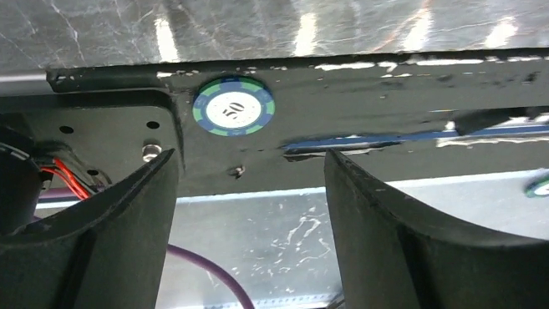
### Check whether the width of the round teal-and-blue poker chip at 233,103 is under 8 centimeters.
Yes.

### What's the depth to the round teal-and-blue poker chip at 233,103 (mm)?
About 174 millimeters.

